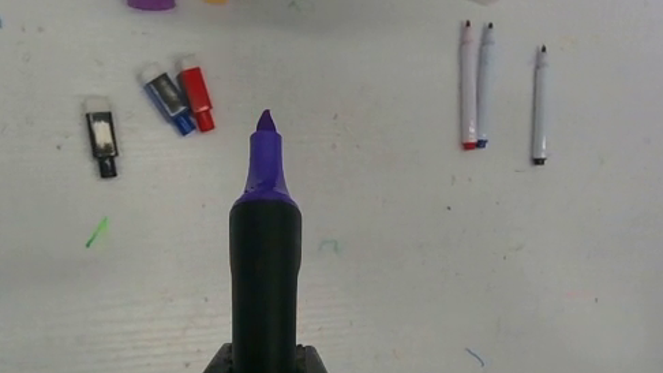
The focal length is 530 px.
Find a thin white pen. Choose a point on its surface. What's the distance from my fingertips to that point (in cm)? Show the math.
Where the fingertips would meet: at (274, 352), depth ≈ 14.8 cm
Thin white pen: at (468, 44), depth ≈ 36.6 cm
Ahead = object depth − fingertip depth = 36.6 − 14.8 = 21.8 cm
Right of the fingertips ≈ 12.3 cm
Down from the fingertips ≈ -17.6 cm
Total distance = √(ahead² + right² + down²) = √(21.8² + 12.3² + (-17.6)²) = 30.6 cm
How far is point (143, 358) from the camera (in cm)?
30.5
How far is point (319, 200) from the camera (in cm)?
33.9
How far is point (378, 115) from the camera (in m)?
0.349
